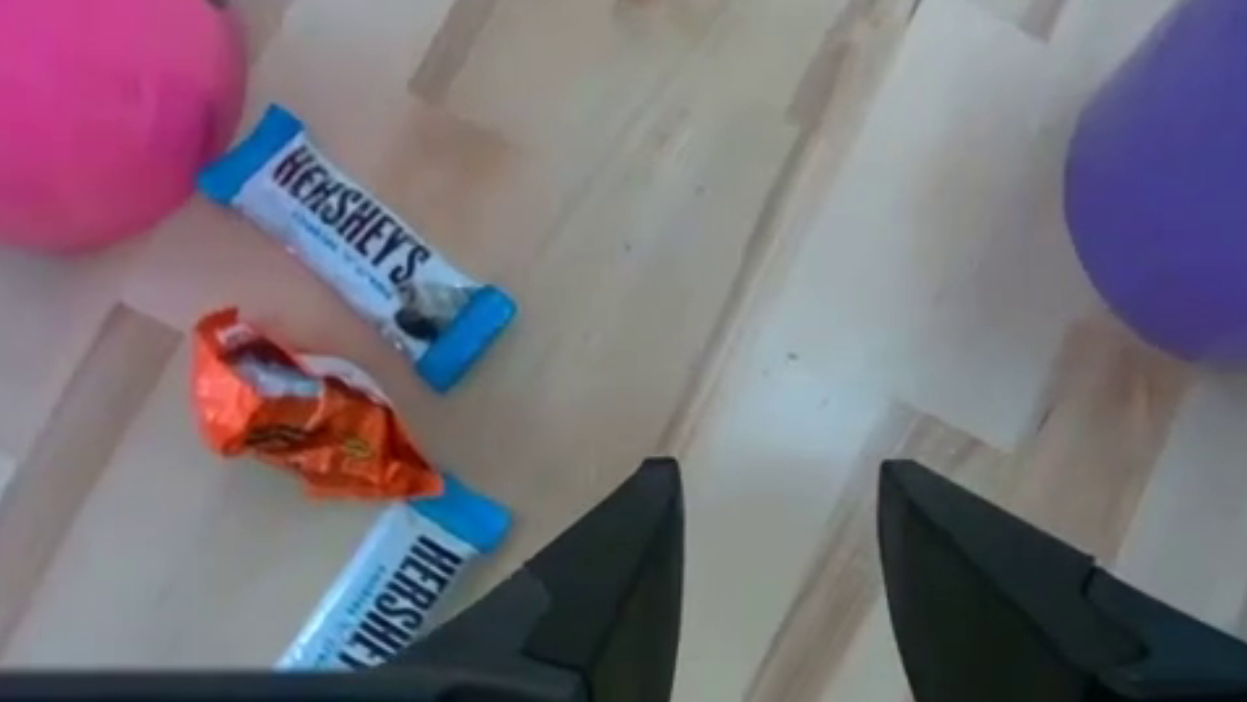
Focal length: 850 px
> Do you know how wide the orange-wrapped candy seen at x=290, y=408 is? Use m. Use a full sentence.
The orange-wrapped candy seen at x=290, y=408 measures 0.032 m across.
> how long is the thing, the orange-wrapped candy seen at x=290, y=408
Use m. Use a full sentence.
The longest measurement of the orange-wrapped candy seen at x=290, y=408 is around 0.072 m.
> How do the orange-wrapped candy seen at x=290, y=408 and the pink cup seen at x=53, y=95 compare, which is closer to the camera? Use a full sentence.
Between the orange-wrapped candy seen at x=290, y=408 and the pink cup seen at x=53, y=95, the one that comes first in depth is the pink cup.
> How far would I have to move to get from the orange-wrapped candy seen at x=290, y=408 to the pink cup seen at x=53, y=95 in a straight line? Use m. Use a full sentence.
A string stretched from the orange-wrapped candy seen at x=290, y=408 to the pink cup seen at x=53, y=95 would measure 0.088 m.
